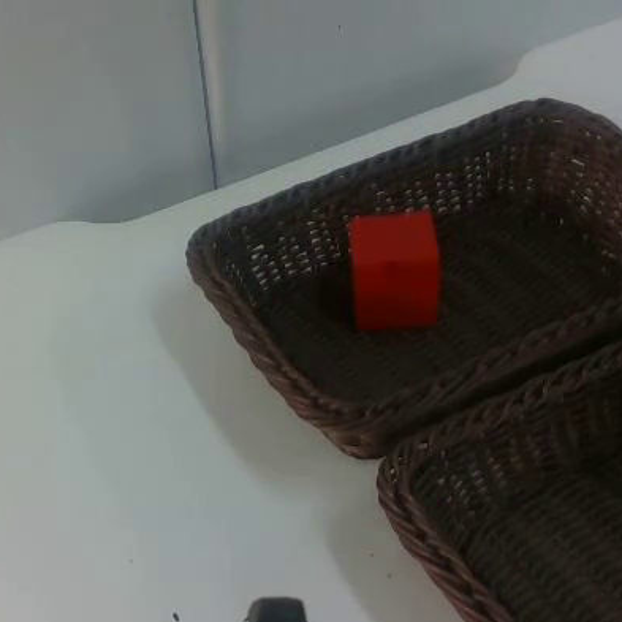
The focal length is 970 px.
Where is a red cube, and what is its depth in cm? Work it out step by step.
Position in the image: (393, 249)
Edges: (391, 216), (400, 327)
Apparent span = sqrt((400 - 391)^2 + (327 - 216)^2) = 111 px
Real span: about 6.6 cm
Distance = focal length * real span / apparent span = 970 * 6.6 / 111 = 57.7 cm
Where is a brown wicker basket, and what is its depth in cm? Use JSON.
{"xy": [573, 233], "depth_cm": 63.6}
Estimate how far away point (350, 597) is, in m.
0.495
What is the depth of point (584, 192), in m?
0.632
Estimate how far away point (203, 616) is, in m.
0.495
